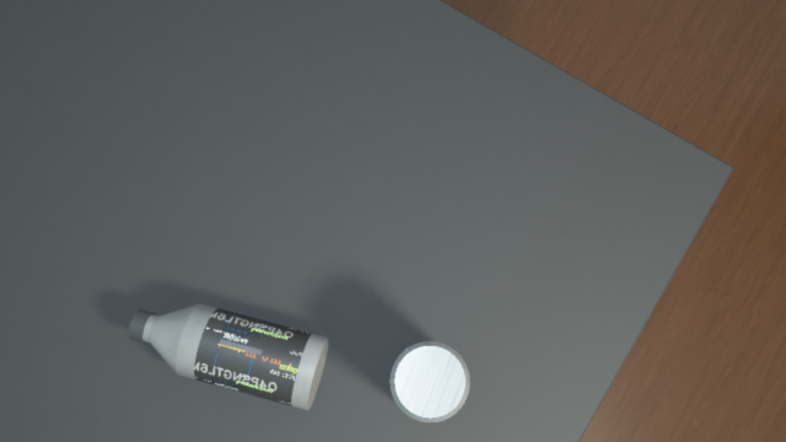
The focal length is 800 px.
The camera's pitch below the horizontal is 79 deg.
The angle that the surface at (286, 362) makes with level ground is 5 deg.
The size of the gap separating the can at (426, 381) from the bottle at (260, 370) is 6.7 cm.
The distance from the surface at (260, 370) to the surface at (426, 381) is 15.6 cm.
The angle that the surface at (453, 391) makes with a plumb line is 90 deg.
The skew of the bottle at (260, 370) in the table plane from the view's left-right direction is 15 deg.
